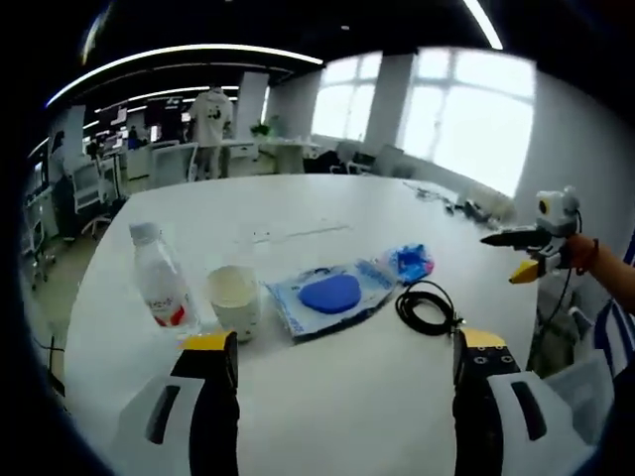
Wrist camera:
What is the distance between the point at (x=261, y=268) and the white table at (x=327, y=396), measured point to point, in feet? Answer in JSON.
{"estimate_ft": 0.8}
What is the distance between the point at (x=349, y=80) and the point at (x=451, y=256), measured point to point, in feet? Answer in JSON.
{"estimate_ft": 12.5}
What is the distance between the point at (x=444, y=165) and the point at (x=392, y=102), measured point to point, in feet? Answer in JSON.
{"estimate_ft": 4.0}
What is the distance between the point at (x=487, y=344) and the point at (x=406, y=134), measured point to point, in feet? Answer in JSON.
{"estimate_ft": 9.7}
